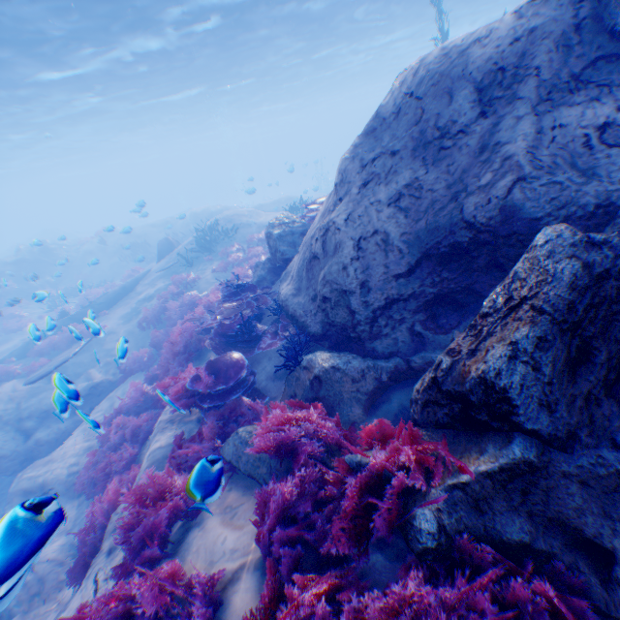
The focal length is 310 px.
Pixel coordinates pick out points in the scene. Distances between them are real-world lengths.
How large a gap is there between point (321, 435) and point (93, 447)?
8805 millimetres

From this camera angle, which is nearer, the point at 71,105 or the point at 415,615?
the point at 415,615

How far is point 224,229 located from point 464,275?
15.7 metres

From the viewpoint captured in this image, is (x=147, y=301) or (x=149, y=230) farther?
(x=149, y=230)

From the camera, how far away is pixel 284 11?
1777 cm

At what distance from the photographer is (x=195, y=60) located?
21.6m

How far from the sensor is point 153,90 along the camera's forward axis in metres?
25.7

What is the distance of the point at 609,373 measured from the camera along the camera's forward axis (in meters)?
2.46

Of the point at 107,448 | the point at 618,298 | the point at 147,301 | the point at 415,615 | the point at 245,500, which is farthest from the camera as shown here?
the point at 147,301

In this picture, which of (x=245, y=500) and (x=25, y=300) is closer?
(x=245, y=500)

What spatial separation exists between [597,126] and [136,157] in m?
80.1

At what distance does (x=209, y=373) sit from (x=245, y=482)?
2.07 m

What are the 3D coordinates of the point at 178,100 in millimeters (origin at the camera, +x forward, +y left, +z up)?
(30531, 12928, 20656)

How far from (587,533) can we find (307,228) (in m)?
7.85

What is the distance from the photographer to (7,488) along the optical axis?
38.2ft

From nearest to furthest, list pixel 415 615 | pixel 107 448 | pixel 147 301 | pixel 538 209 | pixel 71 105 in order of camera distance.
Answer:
pixel 415 615, pixel 538 209, pixel 107 448, pixel 147 301, pixel 71 105

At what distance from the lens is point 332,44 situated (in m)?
25.7

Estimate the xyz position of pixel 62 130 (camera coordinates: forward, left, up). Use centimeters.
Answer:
(3044, 2430, 1764)

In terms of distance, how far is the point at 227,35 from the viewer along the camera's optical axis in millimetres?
18969

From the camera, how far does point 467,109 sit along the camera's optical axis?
4.24 m

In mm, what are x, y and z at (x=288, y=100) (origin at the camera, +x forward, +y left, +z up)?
(45719, 3215, 30932)

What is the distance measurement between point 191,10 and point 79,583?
21753 mm

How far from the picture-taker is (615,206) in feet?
10.6
